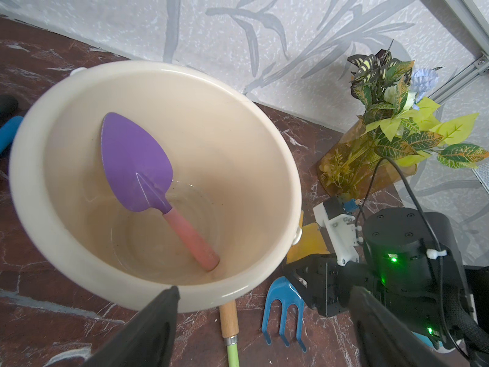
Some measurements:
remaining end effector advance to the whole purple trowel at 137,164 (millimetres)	145
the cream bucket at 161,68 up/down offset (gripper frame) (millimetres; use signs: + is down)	-91
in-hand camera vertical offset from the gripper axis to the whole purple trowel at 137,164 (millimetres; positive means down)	-3
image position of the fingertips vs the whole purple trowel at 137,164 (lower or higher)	lower
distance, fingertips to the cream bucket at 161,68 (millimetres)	215
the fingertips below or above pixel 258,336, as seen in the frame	above
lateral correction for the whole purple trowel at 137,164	left
